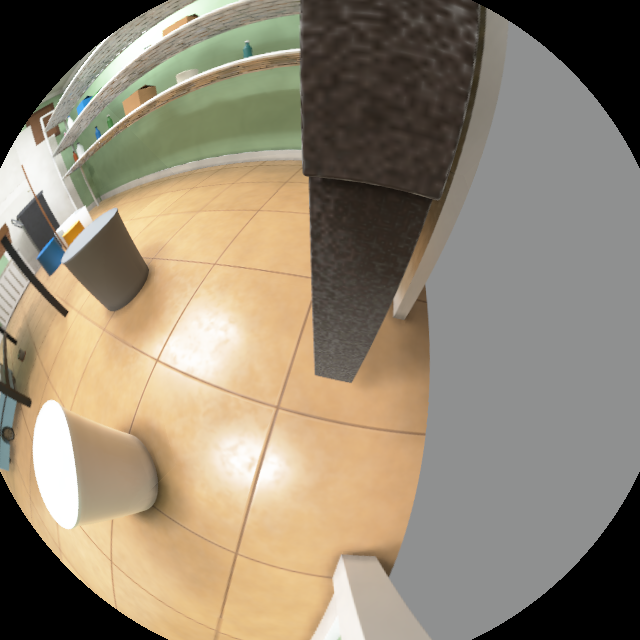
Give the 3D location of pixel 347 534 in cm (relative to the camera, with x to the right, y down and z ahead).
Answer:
(6.6, 51.7, 32.5)

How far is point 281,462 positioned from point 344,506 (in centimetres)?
19.2

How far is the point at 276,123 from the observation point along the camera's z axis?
4.335ft

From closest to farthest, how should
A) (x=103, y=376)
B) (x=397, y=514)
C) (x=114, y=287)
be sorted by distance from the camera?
(x=397, y=514) → (x=103, y=376) → (x=114, y=287)

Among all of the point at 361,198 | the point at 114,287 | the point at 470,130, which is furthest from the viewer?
the point at 114,287

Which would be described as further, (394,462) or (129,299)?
(129,299)

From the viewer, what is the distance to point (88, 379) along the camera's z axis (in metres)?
0.48

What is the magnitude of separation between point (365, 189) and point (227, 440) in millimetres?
584

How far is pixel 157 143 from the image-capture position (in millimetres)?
1414

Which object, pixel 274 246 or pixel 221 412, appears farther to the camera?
pixel 274 246

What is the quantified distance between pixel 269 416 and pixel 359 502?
31.9cm

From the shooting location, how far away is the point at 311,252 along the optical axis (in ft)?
0.41

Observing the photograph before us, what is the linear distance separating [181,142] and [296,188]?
186.7 centimetres

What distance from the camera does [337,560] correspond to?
27.9cm

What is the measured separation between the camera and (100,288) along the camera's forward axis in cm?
54.0

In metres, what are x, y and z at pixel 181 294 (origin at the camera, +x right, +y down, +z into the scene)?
(-0.543, -0.100, 0.712)

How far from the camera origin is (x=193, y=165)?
171.0cm

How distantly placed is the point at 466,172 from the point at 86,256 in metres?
1.14

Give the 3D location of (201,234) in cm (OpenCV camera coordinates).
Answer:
(-61.7, -44.5, 93.2)

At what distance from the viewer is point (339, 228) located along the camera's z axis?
0.350 feet

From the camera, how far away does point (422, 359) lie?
0.58m

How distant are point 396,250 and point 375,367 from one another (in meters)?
0.51

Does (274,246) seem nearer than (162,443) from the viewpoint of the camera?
No
